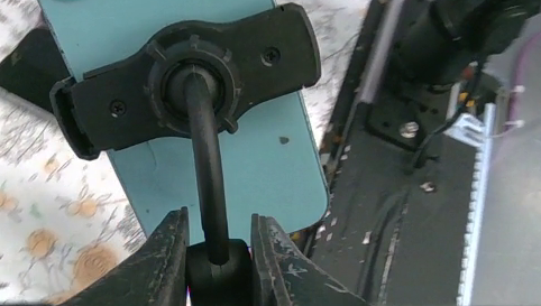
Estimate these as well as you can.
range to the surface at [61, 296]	0.296 m
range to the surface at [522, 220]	0.434 m
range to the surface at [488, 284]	0.392 m
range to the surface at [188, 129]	0.145 m
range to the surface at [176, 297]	0.093 m
